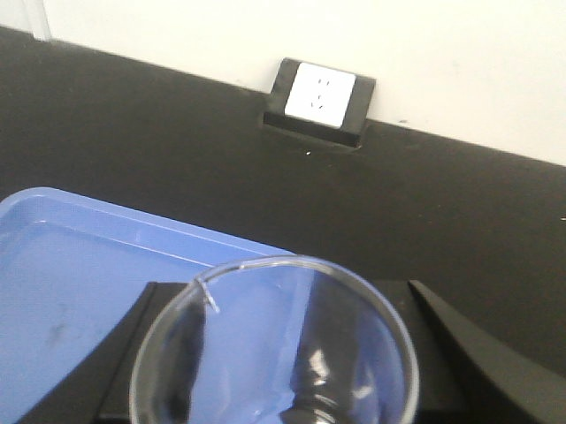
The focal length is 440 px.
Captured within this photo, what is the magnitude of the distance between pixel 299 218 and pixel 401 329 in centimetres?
42.8

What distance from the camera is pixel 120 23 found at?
2.362 feet

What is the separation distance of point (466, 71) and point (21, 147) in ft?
1.961

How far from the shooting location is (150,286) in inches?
4.10

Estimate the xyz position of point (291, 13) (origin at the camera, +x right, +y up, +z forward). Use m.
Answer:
(0.014, 0.264, 0.631)

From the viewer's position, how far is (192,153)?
58.6 centimetres

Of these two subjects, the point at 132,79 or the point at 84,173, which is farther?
the point at 132,79

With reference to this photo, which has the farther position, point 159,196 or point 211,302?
point 159,196

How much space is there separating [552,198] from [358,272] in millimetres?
327

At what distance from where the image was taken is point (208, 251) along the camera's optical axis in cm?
44.2

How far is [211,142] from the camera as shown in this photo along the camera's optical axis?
1.998ft

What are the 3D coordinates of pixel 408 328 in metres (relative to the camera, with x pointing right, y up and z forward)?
(0.027, -0.028, 0.094)

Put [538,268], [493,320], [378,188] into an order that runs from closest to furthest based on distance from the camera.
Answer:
[493,320] < [538,268] < [378,188]

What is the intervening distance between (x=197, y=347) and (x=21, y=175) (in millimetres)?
509

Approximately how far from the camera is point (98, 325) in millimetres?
390

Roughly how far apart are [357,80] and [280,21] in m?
0.142

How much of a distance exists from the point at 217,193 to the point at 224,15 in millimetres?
299

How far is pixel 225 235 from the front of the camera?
44.3 cm

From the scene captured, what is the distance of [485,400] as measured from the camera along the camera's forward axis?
0.072m

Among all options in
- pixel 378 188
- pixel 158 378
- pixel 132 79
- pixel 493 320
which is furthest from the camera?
pixel 132 79

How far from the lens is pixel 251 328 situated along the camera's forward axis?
0.112m

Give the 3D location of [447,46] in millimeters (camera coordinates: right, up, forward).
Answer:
(225, 206, 601)

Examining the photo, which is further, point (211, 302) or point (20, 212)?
point (20, 212)
